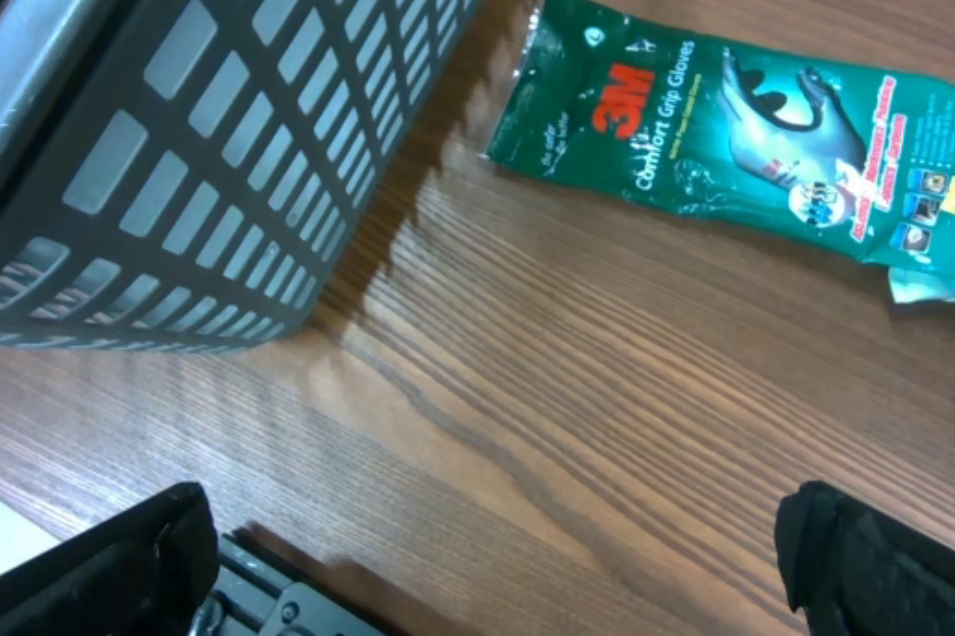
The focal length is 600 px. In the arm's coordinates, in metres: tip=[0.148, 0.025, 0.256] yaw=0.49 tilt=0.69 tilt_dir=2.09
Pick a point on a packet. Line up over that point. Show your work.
Packet: pixel (834, 154)
Spot straight below the gripper: (514, 467)
Gap right in the picture ~ 0.198 m
Gap up in the picture ~ 0.190 m
Picture right, in the arm's axes = (cos(yaw), sin(yaw)) = (cos(0.49), sin(0.49)) = (0.882, 0.471)
Picture up, in the arm's axes = (-sin(yaw), cos(yaw)) = (-0.471, 0.882)
Move = gap right * picture right + gap up * picture up = 0.198 * (0.882, 0.471) + 0.190 * (-0.471, 0.882) = (0.085, 0.261) m
Goal = tip + move = (0.148, 0.025) + (0.085, 0.261) = (0.233, 0.286) m
Length of the move = sqrt(0.085**2 + 0.261**2) = 0.274 m
Lined up already (within 0.02 m)? 0.274 >= 0.02, so no
